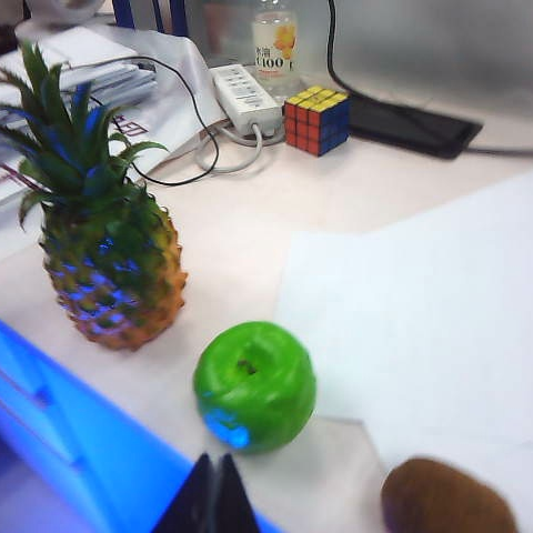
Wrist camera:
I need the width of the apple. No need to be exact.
roughly 0.08 m
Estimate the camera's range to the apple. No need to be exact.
roughly 0.30 m
